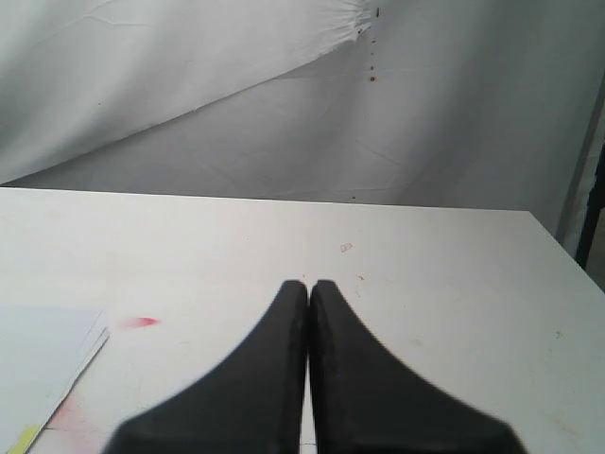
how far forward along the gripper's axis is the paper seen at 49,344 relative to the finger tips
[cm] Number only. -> 23.3
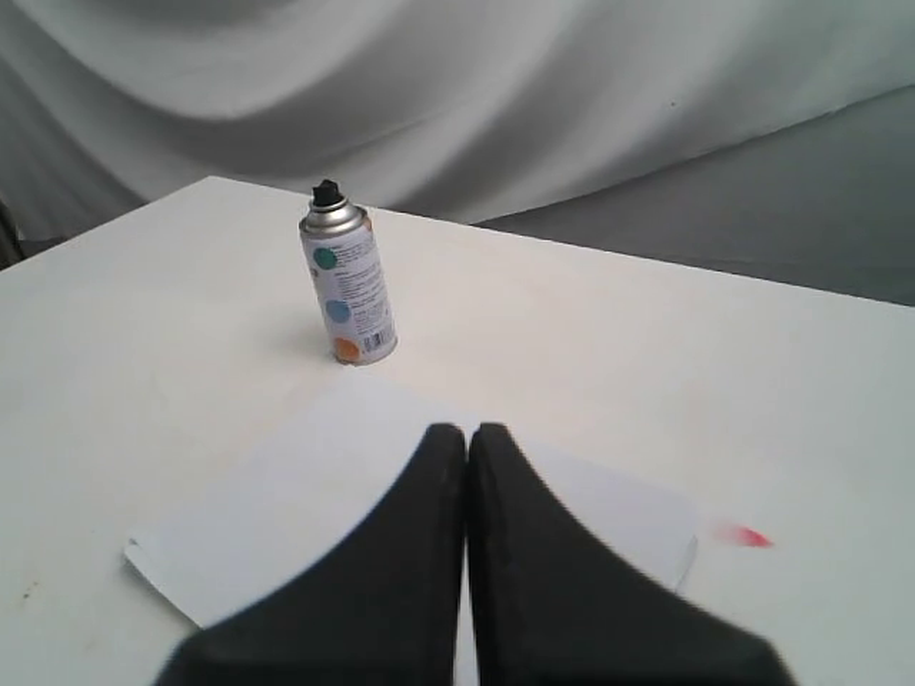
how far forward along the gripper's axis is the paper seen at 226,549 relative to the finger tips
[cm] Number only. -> 28.2
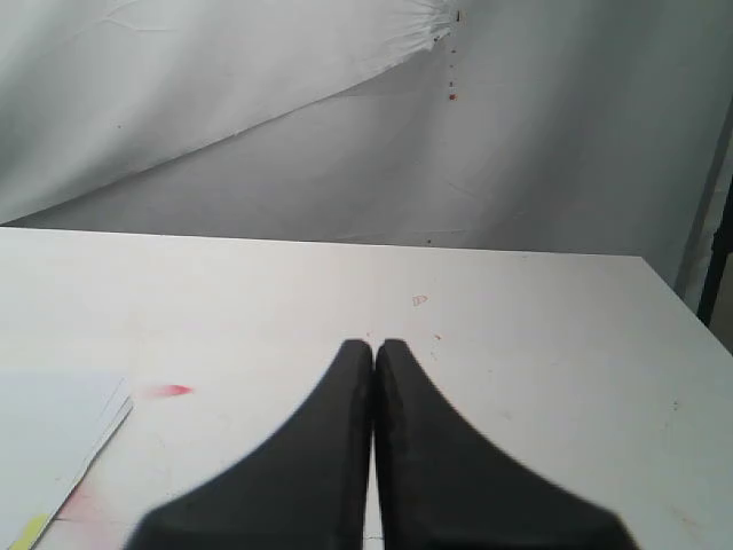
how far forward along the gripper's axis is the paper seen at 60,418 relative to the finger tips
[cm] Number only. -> 23.3
